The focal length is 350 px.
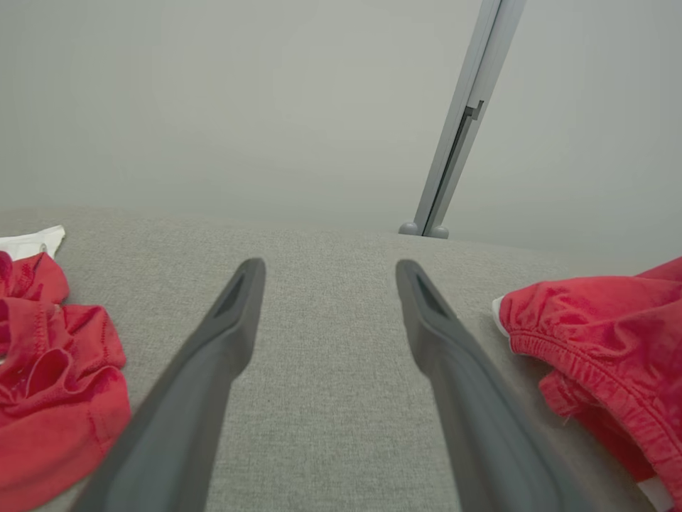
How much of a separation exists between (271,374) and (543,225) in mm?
752

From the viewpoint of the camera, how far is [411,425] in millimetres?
217

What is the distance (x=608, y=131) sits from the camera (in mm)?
657

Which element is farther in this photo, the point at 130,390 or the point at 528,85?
the point at 528,85

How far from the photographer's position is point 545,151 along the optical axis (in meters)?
0.678

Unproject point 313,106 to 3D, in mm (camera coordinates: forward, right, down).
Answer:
(615, -50, -270)

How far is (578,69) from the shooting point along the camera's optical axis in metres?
0.594

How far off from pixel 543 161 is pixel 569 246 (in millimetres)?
241

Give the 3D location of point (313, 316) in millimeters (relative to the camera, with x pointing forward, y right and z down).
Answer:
(283, -23, 50)

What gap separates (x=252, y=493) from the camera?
0.176m

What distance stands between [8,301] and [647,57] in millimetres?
914

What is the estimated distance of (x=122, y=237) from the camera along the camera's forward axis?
0.349 metres

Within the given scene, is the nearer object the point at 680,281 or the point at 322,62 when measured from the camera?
the point at 680,281

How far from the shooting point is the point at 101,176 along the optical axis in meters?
0.671

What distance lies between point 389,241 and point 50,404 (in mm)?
332

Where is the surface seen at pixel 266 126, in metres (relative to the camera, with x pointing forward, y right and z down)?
(0.632, -0.138, -0.240)

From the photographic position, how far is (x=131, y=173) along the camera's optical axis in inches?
26.36

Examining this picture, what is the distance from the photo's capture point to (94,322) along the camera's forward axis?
0.228 metres

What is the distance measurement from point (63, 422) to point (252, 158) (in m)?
0.573

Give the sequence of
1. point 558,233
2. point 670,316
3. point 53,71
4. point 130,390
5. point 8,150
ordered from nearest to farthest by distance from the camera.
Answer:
point 670,316 → point 130,390 → point 53,71 → point 8,150 → point 558,233

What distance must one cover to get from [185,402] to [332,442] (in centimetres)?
16.2

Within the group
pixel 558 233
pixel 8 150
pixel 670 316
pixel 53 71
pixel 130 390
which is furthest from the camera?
pixel 558 233

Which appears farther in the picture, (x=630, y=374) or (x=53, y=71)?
(x=53, y=71)
